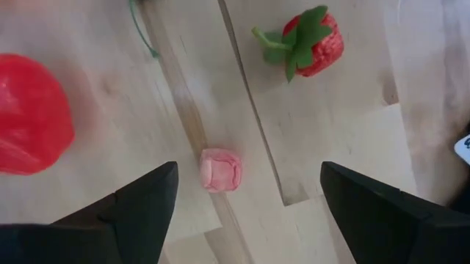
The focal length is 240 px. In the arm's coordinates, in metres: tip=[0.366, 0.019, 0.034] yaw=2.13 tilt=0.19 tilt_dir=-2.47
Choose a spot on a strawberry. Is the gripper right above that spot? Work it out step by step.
Strawberry: pixel (307, 48)
Spot straight below the gripper: (252, 148)
Error right in the picture ≈ 0.023 m
Error up in the picture ≈ 0.055 m
Picture right, in the arm's axes = (cos(yaw), sin(yaw)) = (cos(2.13), sin(2.13)) = (-0.531, 0.848)
Picture up, in the arm's axes = (-sin(yaw), cos(yaw)) = (-0.848, -0.531)
Move = error right × picture right + error up × picture up = 0.023 × (-0.531, 0.848) + 0.055 × (-0.848, -0.531) = (-0.059, -0.010) m
Target = tip + move = (0.366, 0.019) + (-0.059, -0.010) = (0.307, 0.009) m
Distance to move = √((-0.059)² + (-0.010)²) = 0.060 m
Lined up (within 0.02 m)? 0.060 ≥ 0.02, so no
